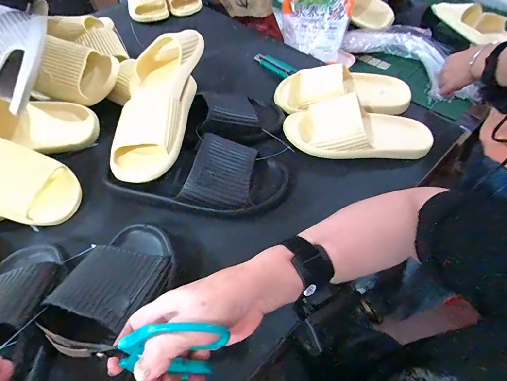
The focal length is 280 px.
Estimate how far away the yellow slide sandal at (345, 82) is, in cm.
53.5
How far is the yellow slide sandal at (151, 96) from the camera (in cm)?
45.2
